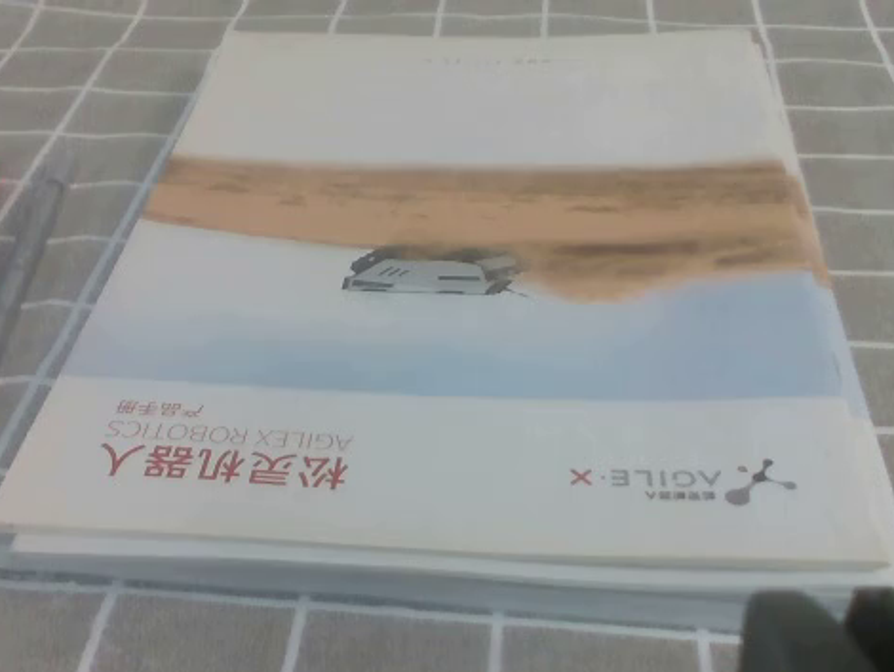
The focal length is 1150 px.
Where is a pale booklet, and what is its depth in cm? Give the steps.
Location: (463, 322)
Edge pixels: (85, 326), (836, 322)
Size in the image = sqrt((836 - 85)^2 + (326 - 322)^2) = 751 px
Physical size ≈ 21.2 cm
Distance from the camera = focal length * physical size / size in the image = 1150 * 21.2 / 751 = 32.5 cm
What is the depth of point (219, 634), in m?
0.275
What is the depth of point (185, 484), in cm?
28.6
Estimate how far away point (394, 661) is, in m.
0.266
